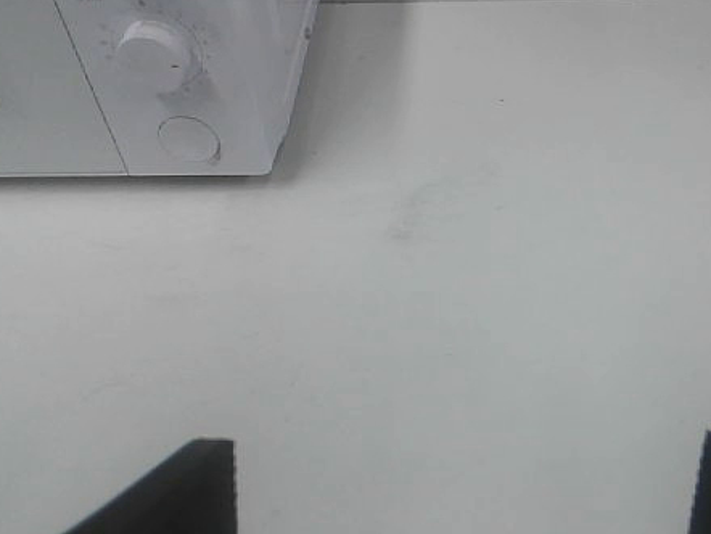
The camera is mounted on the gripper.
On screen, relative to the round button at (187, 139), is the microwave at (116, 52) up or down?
up
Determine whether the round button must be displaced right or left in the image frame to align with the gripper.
right
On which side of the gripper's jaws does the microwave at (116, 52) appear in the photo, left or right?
left
